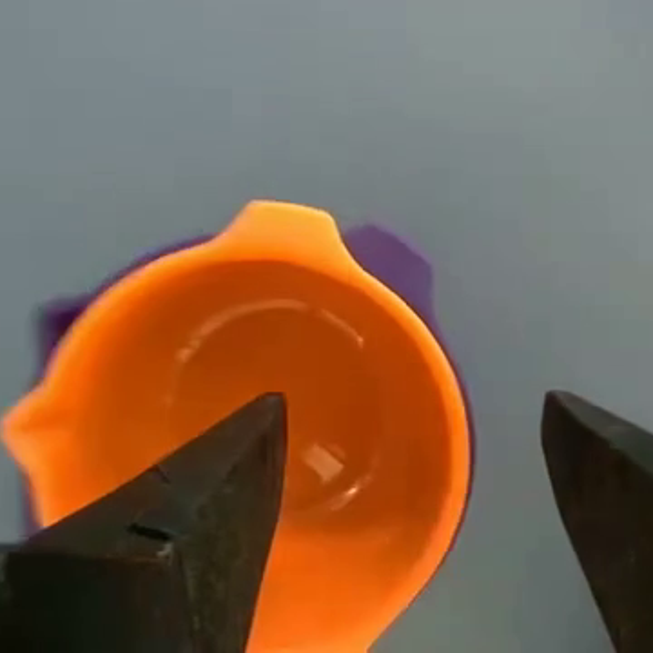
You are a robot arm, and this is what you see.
### Distance of the orange cup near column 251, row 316 from the gripper fingertips, in m? Just the number.
0.055

